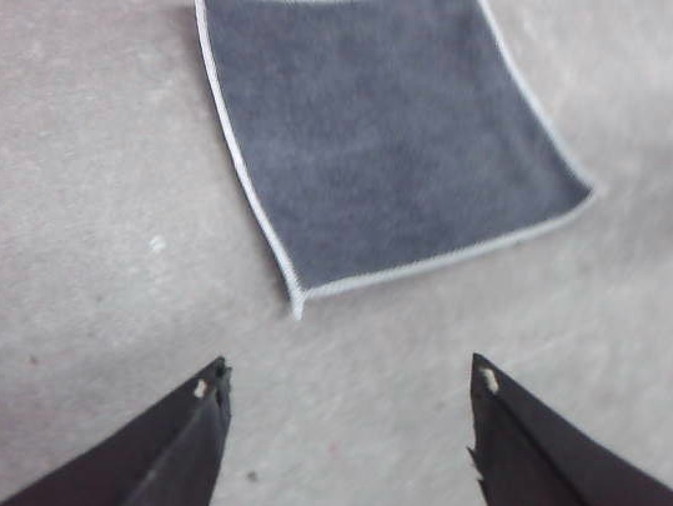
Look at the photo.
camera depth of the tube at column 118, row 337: No tube in view.
